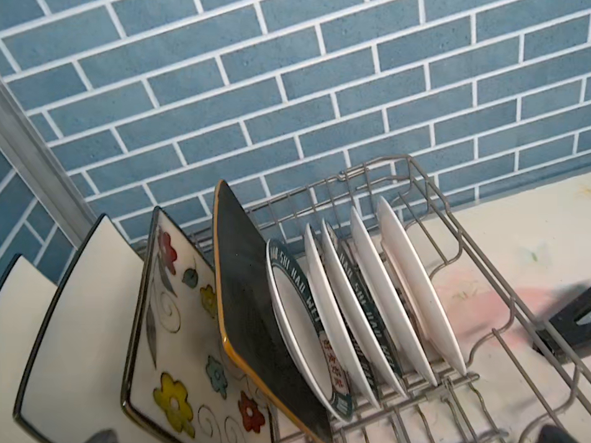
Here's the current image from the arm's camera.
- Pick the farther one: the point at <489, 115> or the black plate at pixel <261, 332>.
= point at <489, 115>
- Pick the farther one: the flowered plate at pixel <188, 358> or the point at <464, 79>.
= point at <464, 79>
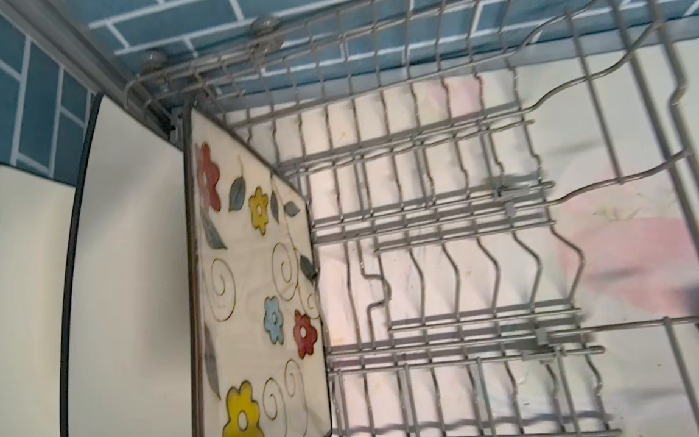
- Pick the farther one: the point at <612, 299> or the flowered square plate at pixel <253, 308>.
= point at <612, 299>
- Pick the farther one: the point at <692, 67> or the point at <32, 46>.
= point at <692, 67>
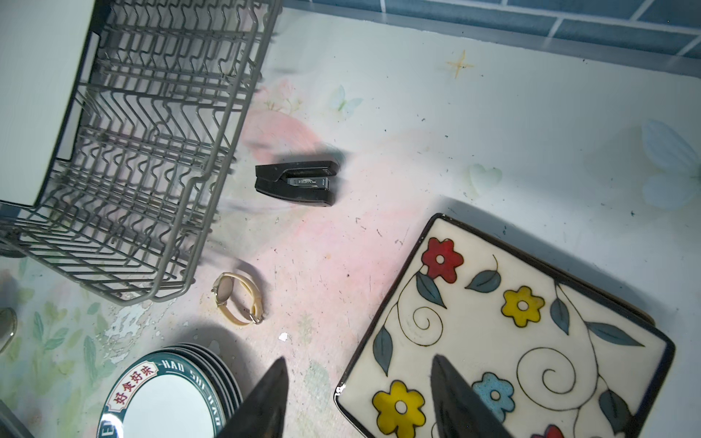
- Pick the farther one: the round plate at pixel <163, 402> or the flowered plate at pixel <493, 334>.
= round plate
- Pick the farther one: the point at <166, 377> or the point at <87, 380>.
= point at <87, 380>
